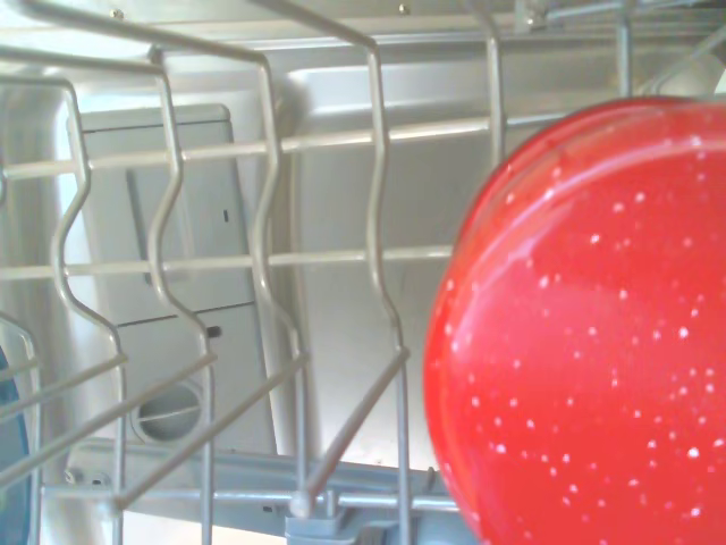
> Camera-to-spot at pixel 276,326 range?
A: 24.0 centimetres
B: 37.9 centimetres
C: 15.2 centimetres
B: 37.9 centimetres
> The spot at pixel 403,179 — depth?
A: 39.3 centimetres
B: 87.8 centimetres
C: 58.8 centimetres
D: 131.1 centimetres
A: 39.3 centimetres
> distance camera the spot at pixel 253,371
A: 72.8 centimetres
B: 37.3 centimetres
B: 37.3 centimetres
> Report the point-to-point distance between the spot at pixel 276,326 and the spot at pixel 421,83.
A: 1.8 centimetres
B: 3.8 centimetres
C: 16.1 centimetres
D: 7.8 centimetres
C: 16.1 centimetres
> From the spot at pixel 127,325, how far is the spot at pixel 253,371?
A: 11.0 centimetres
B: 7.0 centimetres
B: 7.0 centimetres
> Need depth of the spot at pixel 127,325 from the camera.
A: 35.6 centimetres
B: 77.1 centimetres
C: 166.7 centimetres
A: 35.6 centimetres
